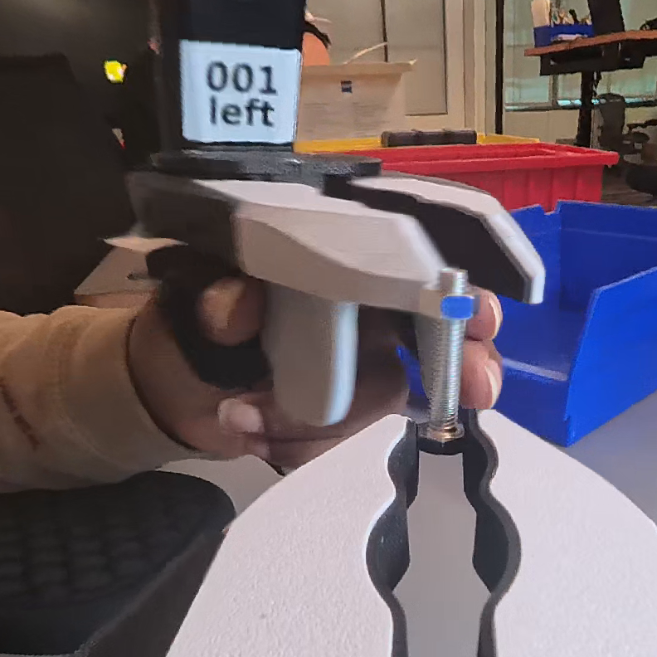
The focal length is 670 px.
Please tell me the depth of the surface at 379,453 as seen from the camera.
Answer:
~11.1 centimetres
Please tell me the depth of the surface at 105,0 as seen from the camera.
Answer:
~586.0 centimetres
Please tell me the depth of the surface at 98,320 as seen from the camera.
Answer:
~31.6 centimetres
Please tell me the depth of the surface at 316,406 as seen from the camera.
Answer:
~16.9 centimetres
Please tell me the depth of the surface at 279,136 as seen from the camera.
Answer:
~26.2 centimetres
